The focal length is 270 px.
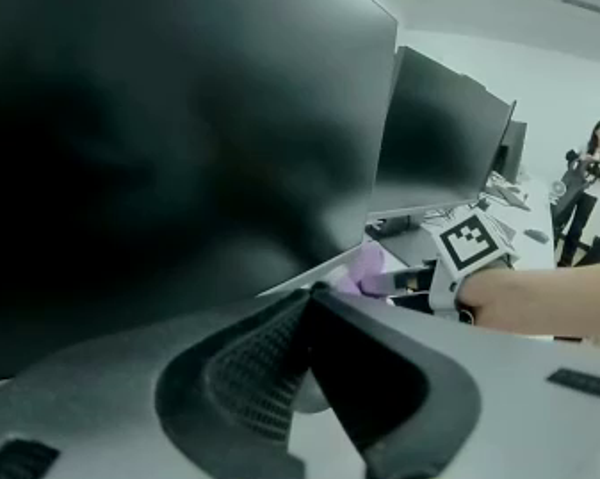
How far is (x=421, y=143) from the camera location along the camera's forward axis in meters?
0.48

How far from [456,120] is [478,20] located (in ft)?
15.06

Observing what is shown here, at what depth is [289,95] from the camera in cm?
19.4

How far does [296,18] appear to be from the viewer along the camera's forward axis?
163 millimetres

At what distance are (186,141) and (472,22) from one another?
5.13m

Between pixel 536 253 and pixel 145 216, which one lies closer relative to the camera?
pixel 145 216

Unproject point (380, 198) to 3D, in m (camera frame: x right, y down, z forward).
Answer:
(0.156, -0.075, 0.508)

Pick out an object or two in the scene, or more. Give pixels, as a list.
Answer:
- person (595, 162)

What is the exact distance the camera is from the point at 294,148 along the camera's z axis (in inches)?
8.84

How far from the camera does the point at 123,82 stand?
11.2 cm

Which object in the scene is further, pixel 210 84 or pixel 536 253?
pixel 536 253

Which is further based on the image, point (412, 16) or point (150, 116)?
point (412, 16)

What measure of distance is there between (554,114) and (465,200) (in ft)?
13.23

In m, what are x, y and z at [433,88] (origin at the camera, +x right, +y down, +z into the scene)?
(0.255, -0.270, 0.414)

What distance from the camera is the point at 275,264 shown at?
27.0 centimetres

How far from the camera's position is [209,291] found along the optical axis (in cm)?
22.2

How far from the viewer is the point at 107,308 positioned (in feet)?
0.54

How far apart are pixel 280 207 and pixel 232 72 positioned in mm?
125
